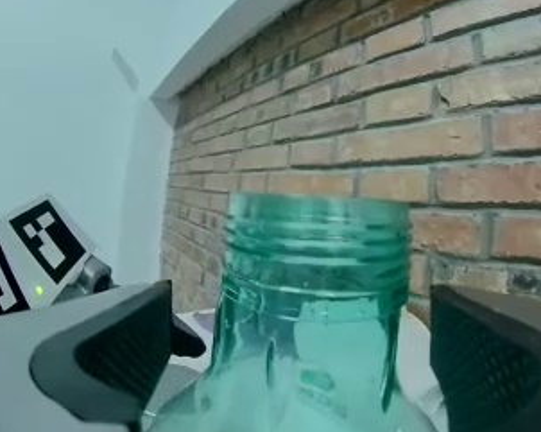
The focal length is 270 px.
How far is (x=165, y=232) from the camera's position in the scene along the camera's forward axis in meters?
1.172

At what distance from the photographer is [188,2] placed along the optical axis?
0.778 metres

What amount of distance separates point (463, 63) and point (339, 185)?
249 millimetres

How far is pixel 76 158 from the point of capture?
1063mm

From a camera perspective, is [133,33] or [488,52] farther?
[133,33]

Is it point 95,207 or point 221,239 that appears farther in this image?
point 95,207

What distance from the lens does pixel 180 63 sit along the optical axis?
0.771 m

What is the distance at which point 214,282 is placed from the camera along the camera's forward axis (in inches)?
29.70

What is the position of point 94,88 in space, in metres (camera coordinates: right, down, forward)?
(-0.841, -0.550, 1.053)

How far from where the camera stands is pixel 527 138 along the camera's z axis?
0.204 m

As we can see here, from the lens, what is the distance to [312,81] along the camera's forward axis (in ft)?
1.536

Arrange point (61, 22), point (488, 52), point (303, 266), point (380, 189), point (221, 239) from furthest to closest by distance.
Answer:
point (61, 22) → point (221, 239) → point (380, 189) → point (488, 52) → point (303, 266)

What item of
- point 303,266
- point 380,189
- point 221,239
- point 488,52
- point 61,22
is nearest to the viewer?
point 303,266

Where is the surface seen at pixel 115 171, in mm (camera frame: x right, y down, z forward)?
(-714, -180, 1151)

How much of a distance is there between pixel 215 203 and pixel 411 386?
0.650m

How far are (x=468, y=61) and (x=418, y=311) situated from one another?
0.315m

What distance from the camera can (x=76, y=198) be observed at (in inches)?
42.59

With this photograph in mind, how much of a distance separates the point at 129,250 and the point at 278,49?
1047 mm

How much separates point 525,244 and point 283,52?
575 mm

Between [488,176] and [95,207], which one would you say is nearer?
[488,176]

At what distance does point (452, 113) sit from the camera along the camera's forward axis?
0.270 metres

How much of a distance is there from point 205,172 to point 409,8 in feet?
2.365

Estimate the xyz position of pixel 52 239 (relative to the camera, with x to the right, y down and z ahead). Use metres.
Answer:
(-0.153, 0.023, 0.169)
